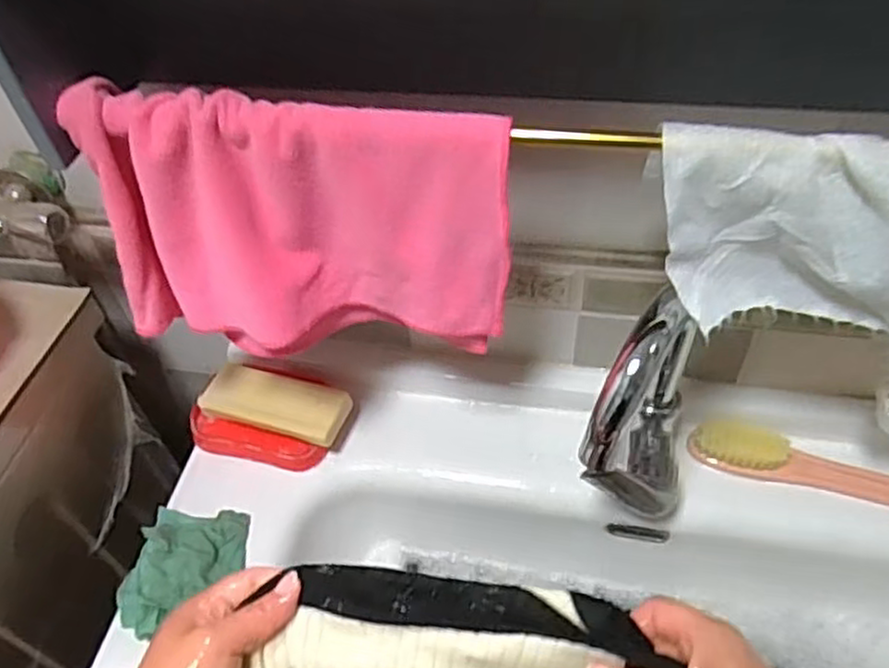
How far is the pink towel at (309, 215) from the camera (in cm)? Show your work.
Edges: (55, 116), (508, 159)
Physical size ≈ 29.0 cm
Apparent size = sqrt((508 - 55)^2 + (159 - 116)^2) = 455 px
Focal length ≈ 740 px
Distance = focal length * physical size / apparent size = 740 * 29.0 / 455 = 47.2 cm
